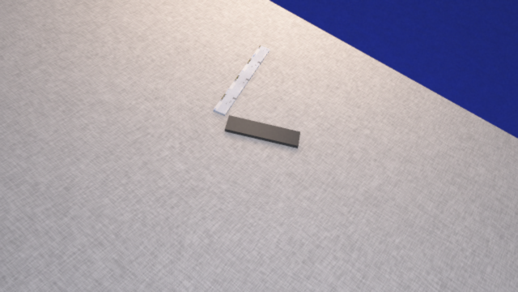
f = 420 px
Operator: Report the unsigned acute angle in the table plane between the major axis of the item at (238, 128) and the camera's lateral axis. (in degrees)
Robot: 10
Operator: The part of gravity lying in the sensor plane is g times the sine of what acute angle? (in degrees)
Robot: 41
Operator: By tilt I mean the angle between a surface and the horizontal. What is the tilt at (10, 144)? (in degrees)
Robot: 0
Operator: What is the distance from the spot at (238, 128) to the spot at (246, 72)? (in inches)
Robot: 6
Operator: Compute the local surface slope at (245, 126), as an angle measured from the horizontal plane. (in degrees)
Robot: 0
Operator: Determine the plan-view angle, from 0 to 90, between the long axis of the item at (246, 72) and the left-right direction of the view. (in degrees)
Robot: 68
